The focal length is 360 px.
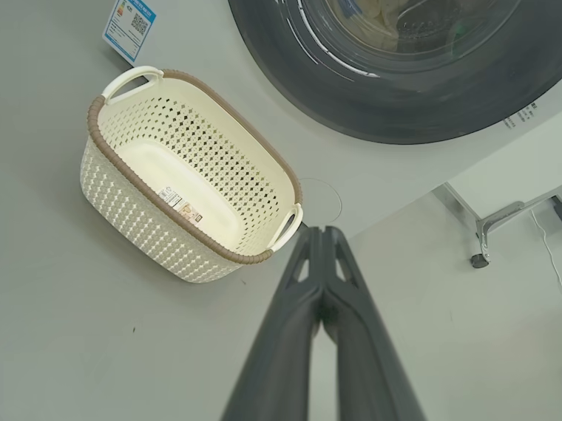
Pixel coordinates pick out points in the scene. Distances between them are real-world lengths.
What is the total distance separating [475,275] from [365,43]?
963 mm

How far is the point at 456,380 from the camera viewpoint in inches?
32.29

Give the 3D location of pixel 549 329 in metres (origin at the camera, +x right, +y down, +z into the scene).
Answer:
(1.102, 0.496, 1.397)

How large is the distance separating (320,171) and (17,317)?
0.438 meters

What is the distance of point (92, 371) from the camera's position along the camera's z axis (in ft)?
1.365

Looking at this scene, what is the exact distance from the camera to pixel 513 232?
1.735m

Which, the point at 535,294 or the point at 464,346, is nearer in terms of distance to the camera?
the point at 464,346

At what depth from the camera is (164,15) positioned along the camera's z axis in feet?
1.795

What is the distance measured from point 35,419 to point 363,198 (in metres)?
0.500

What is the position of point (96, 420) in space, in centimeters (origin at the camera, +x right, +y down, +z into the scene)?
(-18.7, 21.5, 39.8)

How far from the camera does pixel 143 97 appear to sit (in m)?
0.503

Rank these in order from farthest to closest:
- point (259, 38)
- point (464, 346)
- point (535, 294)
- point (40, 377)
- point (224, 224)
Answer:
1. point (535, 294)
2. point (464, 346)
3. point (224, 224)
4. point (259, 38)
5. point (40, 377)

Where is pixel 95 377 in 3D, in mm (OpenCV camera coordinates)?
(-197, 178, 416)

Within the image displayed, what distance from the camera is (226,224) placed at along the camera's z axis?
617mm

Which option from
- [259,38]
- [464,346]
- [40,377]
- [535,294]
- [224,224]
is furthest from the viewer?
[535,294]

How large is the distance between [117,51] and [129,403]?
1.753 feet

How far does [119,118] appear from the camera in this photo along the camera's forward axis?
49.2 centimetres

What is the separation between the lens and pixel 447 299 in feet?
3.218

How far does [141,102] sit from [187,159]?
0.428ft

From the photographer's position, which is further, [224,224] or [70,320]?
[224,224]

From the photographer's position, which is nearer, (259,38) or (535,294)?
(259,38)

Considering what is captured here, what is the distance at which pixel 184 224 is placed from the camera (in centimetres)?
40.5

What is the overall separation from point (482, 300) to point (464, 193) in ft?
1.235
